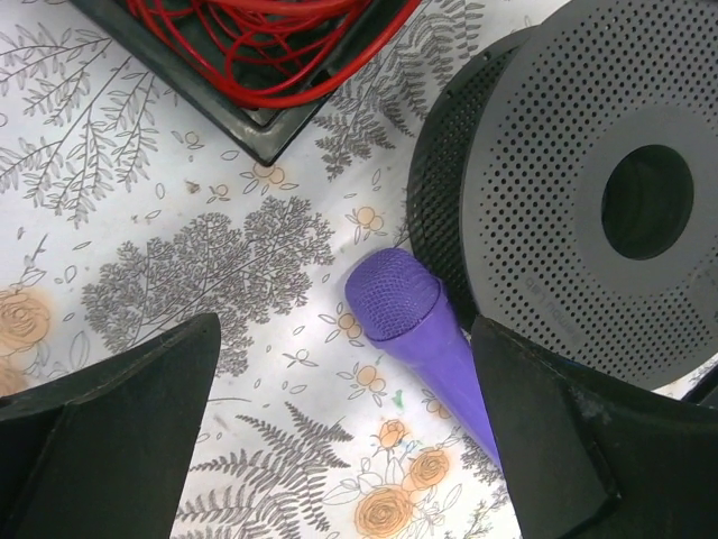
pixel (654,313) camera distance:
22.2 cm
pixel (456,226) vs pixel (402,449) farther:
Pixel (402,449)
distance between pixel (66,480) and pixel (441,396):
20.0 cm
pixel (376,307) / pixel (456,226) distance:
5.9 cm
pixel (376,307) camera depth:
21.2 cm
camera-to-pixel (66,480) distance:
7.0 cm
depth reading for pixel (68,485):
7.1 cm
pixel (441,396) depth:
24.2 cm
